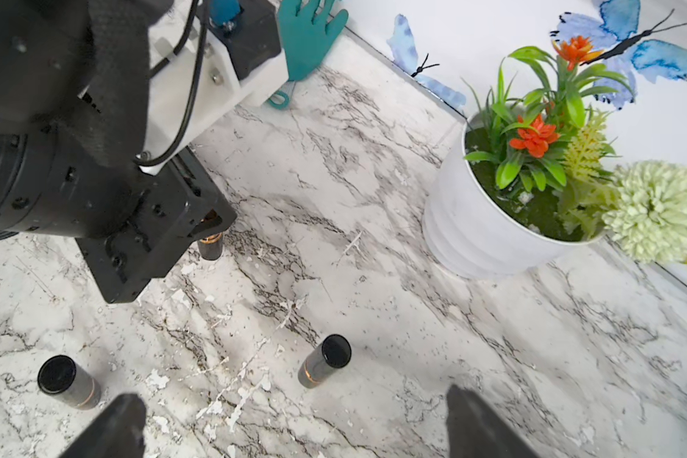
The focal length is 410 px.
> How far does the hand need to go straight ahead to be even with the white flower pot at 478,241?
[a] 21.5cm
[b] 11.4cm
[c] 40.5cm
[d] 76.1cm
[a] 21.5cm
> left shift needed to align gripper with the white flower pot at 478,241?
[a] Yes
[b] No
[b] No
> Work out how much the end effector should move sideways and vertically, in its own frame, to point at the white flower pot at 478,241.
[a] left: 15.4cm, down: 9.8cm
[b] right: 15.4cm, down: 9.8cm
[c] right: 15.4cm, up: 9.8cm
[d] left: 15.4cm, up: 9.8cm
[b] right: 15.4cm, down: 9.8cm
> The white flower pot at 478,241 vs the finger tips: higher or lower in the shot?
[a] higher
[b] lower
[a] higher
